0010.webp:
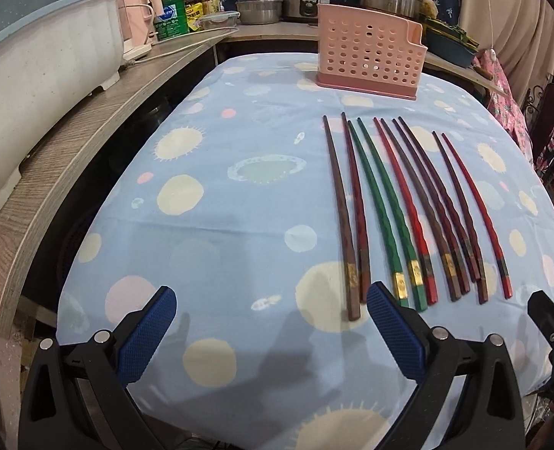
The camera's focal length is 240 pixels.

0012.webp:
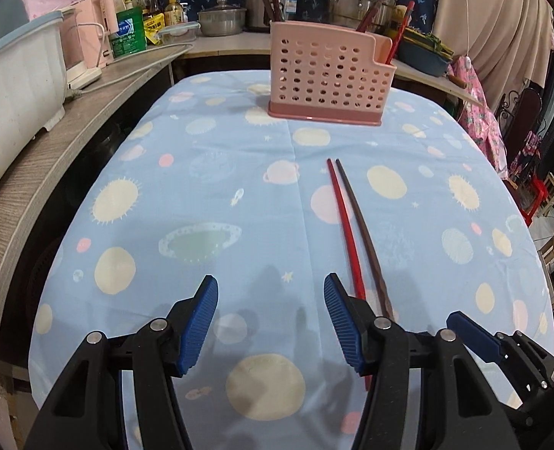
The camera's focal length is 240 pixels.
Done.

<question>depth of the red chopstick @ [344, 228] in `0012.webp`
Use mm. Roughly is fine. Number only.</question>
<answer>210</answer>
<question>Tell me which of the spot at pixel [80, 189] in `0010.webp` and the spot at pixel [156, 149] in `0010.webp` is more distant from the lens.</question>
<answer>spot at pixel [80, 189] in `0010.webp`</answer>
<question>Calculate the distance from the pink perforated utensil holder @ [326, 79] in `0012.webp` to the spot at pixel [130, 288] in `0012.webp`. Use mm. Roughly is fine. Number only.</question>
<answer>335</answer>
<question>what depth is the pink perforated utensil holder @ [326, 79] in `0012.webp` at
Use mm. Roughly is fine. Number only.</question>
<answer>272</answer>
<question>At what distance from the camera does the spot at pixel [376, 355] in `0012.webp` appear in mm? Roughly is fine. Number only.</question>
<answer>65</answer>
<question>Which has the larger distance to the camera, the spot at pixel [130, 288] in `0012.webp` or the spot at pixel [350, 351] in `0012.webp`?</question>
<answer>spot at pixel [130, 288] in `0012.webp`</answer>
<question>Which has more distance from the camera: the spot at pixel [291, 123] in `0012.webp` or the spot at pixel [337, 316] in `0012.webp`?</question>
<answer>spot at pixel [291, 123] in `0012.webp`</answer>
